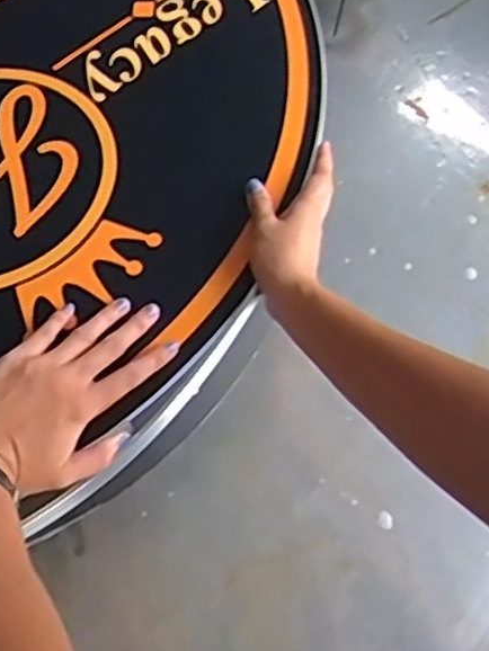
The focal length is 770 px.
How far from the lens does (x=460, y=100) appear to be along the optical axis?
916mm

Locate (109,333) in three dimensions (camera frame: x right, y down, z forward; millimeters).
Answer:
(-100, 4, 589)

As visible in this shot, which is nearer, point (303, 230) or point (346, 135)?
point (303, 230)

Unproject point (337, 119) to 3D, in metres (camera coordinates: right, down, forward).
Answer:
(0.109, -0.241, 0.870)

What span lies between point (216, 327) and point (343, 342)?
12.1 cm

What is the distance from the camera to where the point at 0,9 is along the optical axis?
0.760 meters

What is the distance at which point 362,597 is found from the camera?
682 mm

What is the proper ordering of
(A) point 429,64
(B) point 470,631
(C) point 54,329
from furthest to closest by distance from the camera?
(A) point 429,64, (B) point 470,631, (C) point 54,329

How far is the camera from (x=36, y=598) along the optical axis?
16.69 inches

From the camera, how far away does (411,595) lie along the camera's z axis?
2.242ft

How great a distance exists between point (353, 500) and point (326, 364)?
0.689ft

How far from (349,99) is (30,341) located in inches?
19.96

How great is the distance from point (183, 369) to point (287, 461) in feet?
0.609

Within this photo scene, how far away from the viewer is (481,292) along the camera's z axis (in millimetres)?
799

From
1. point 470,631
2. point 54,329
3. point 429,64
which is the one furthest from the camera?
point 429,64

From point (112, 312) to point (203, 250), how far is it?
0.313 feet

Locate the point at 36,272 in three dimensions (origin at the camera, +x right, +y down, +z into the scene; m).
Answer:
(-0.167, -0.046, 0.630)

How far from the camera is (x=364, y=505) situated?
71.3cm

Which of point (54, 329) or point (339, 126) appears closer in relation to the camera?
point (54, 329)

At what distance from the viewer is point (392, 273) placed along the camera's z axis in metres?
0.815

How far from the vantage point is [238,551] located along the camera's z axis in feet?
2.292

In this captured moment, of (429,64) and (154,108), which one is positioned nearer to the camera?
(154,108)

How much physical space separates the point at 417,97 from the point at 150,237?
17.86 inches
